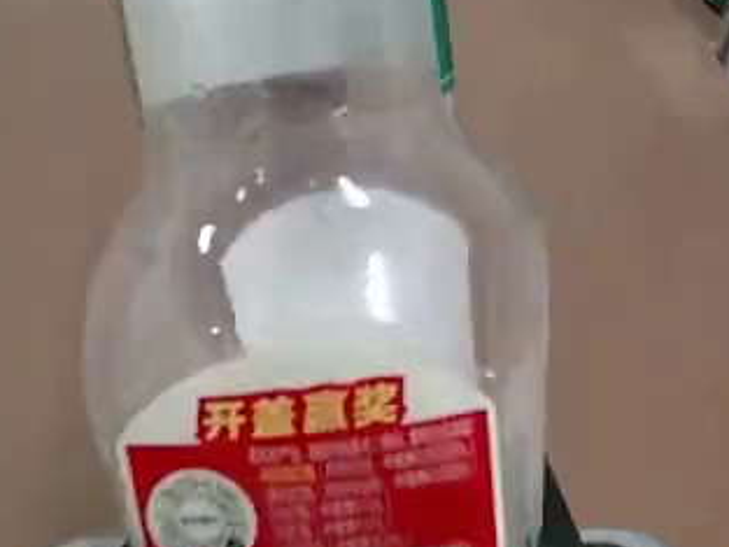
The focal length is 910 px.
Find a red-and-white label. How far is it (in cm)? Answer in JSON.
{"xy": [324, 524], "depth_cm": 10.2}
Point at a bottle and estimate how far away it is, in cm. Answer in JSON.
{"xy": [315, 317], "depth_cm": 9.9}
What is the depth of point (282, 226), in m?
0.104
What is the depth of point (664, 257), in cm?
58.2
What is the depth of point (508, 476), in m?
0.106
